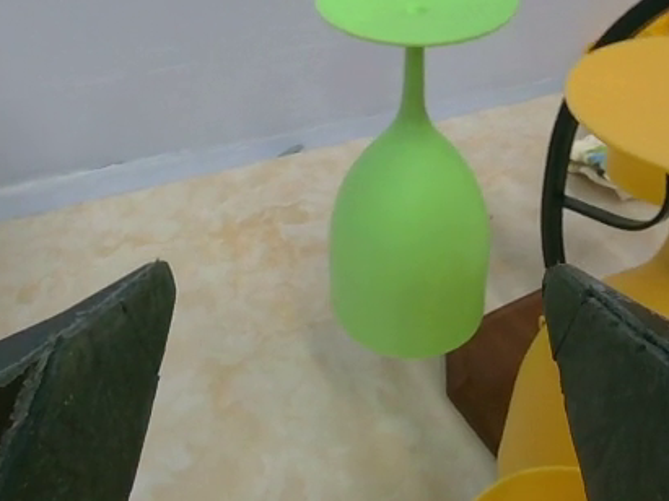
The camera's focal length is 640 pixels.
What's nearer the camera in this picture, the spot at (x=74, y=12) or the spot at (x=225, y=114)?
The spot at (x=74, y=12).
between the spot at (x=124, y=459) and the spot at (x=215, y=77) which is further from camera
The spot at (x=215, y=77).
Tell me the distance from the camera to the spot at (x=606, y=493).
11.5 cm.
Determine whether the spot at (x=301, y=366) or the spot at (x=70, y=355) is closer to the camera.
The spot at (x=70, y=355).
